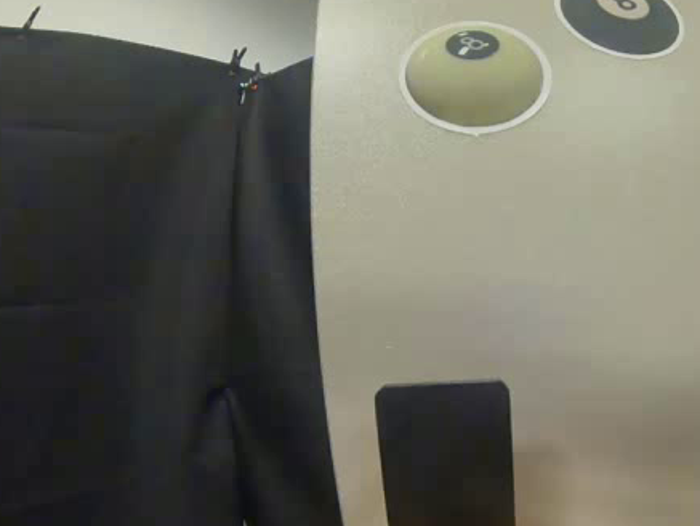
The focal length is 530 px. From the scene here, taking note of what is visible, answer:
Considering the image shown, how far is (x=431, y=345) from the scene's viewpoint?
0.139 meters

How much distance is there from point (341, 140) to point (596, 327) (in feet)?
0.332

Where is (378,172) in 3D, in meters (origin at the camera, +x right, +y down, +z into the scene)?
(0.008, -0.032, 0.155)

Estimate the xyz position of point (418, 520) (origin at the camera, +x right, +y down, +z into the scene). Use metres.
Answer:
(0.013, 0.065, 0.100)

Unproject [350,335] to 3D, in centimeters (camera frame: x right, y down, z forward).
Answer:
(0.0, 2.4, 14.7)

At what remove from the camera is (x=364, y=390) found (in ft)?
0.467

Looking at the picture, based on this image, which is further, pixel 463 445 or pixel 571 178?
pixel 571 178

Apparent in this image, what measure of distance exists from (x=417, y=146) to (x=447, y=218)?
0.093 feet

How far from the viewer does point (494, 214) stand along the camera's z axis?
0.466ft

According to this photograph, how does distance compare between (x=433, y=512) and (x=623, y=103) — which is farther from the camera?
(x=623, y=103)

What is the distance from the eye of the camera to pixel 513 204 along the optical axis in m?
0.141

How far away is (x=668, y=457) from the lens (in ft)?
0.376

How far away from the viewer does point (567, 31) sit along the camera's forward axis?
14.9 cm

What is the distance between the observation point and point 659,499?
113 millimetres

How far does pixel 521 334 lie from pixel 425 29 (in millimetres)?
123

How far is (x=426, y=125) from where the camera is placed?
0.154 metres

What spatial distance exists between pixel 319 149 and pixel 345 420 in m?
0.095

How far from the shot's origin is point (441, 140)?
0.151 meters

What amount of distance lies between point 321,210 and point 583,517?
0.131m

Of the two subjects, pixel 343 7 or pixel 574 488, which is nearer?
pixel 574 488
